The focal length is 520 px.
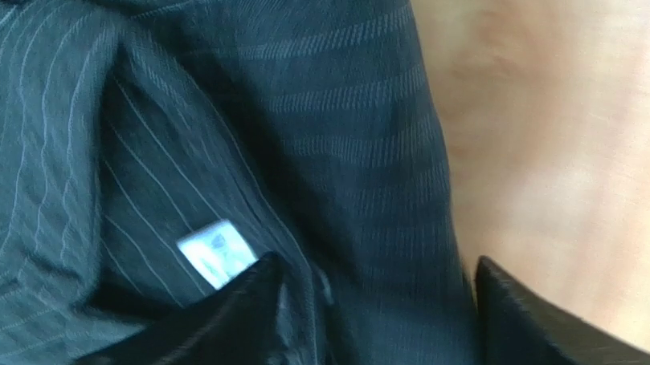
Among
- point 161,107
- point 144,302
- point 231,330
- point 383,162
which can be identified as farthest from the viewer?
point 144,302

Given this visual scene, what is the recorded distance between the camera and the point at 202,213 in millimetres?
164

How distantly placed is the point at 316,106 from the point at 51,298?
0.444ft

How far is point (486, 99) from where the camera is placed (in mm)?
135

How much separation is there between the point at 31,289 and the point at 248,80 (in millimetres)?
129

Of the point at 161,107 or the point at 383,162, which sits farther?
the point at 161,107

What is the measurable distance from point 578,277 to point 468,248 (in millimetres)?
37

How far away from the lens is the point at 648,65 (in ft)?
0.385

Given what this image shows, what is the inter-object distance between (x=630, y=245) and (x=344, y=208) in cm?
9.0

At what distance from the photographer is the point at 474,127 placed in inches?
5.55

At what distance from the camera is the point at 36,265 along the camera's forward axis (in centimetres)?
19.4

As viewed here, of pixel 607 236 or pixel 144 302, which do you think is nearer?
pixel 607 236

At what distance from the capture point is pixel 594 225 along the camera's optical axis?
14.8 cm

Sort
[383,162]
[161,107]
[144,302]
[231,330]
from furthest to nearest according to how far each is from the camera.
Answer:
[144,302], [161,107], [383,162], [231,330]

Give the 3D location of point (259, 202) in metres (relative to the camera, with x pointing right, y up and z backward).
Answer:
(-0.017, -0.006, -0.143)

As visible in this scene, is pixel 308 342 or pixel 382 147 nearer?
pixel 382 147

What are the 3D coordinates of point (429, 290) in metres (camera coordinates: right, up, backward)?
(0.027, -0.028, -0.131)

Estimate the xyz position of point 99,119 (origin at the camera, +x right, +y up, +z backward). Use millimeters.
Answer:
(-61, 17, -150)

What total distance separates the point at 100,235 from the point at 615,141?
0.157 m

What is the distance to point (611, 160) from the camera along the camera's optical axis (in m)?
0.134

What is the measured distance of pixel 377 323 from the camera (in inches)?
5.43

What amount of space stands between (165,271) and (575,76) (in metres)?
0.140

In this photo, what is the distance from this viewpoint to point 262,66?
0.124 metres
